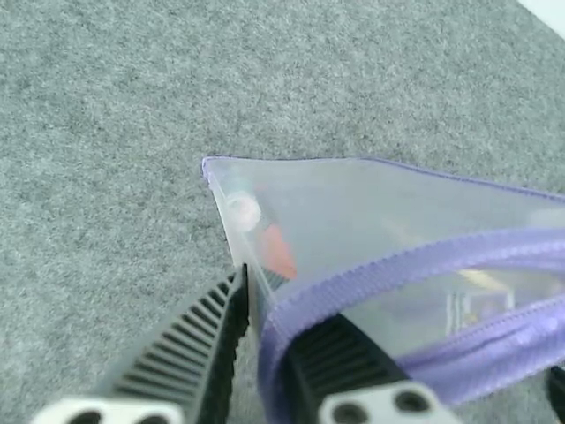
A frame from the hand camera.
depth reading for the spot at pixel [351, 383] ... 0.082 meters.
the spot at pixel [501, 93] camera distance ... 0.363 meters.
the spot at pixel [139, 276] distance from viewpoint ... 0.257 meters.
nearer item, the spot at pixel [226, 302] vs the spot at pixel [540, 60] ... The spot at pixel [226, 302].
